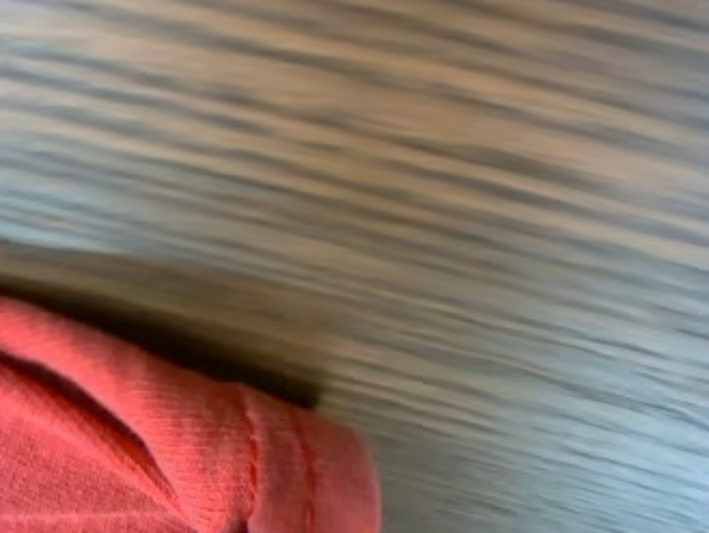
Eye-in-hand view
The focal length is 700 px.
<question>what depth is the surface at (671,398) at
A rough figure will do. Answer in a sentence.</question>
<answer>In camera coordinates, the surface at (671,398) has a depth of 9 centimeters.</answer>
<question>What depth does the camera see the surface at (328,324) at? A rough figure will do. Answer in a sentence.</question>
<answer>The distance from the camera to the surface at (328,324) is 8 centimeters.</answer>
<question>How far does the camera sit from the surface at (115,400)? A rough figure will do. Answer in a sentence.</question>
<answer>The surface at (115,400) lies at roughly 8 centimeters from the camera.</answer>
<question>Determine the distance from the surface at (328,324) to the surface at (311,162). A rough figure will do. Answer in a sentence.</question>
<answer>The vector from the surface at (328,324) to the surface at (311,162) has a length of 2 centimeters.</answer>
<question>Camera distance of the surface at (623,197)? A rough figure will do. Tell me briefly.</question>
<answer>The surface at (623,197) sits 8 centimeters from the camera.</answer>
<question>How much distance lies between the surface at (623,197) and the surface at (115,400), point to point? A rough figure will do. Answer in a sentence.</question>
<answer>Going straight from the surface at (623,197) to the surface at (115,400) covers 6 centimeters.</answer>
